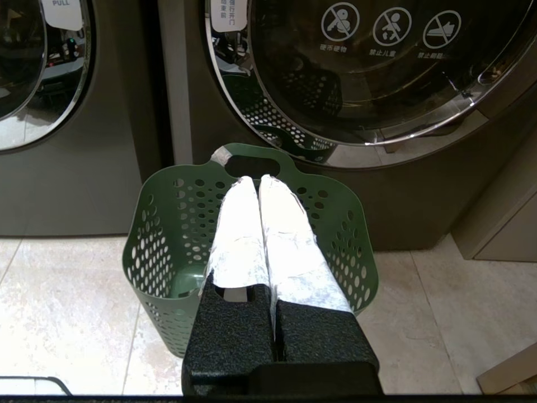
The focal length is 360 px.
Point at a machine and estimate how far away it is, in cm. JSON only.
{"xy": [398, 90], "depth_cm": 60.3}
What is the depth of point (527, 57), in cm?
55.9
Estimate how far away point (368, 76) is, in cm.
58.3
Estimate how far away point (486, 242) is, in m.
0.898
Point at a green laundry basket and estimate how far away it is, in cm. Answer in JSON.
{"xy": [165, 258], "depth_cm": 75.6}
